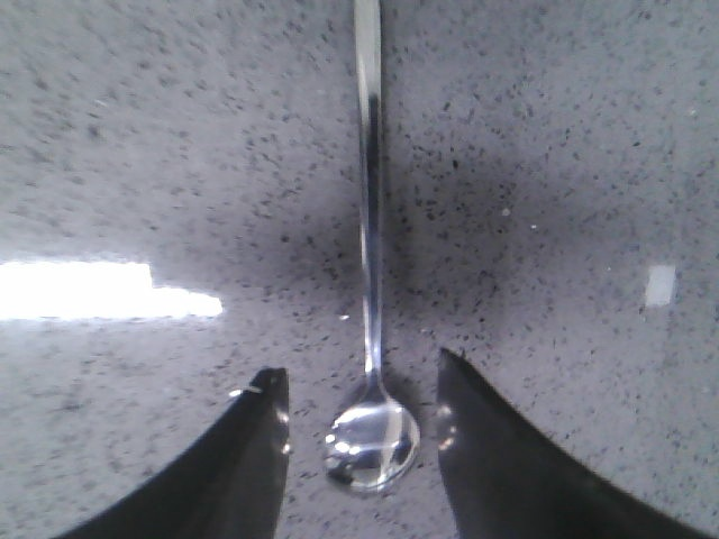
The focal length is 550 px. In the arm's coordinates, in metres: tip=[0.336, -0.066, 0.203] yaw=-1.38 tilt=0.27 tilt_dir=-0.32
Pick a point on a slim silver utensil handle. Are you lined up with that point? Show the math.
Slim silver utensil handle: at (367, 38)
Going straight down, the gripper lands at: (335, 315)
Offset right in the picture ≈ 0.013 m
Offset up in the picture ≈ 0.096 m
Picture right, in the arm's axes = (cos(yaw), sin(yaw)) = (cos(-1.38), sin(-1.38)) = (0.190, -0.982)
Picture up, in the arm's axes = (-sin(yaw), cos(yaw)) = (0.982, 0.190)
Move = offset right × picture right + offset up × picture up = 0.013 × (0.190, -0.982) + 0.096 × (0.982, 0.190) = (0.097, 0.005) m
New position = tip + move = (0.336, -0.066) + (0.097, 0.005) = (0.433, -0.061) m
Length of the move = √(0.097² + 0.005²) = 0.097 m
Lined up (within 0.02 m)? 0.097 ≥ 0.02, so no
